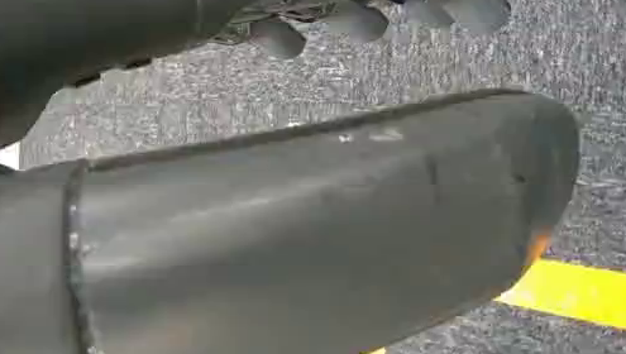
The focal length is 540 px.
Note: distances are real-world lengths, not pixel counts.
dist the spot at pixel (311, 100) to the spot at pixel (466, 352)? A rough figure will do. Approximately 15 inches.
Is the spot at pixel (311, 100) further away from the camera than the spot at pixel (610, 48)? Yes.
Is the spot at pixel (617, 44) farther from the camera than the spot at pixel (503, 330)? No.
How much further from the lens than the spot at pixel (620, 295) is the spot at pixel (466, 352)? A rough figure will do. Approximately 4 inches.
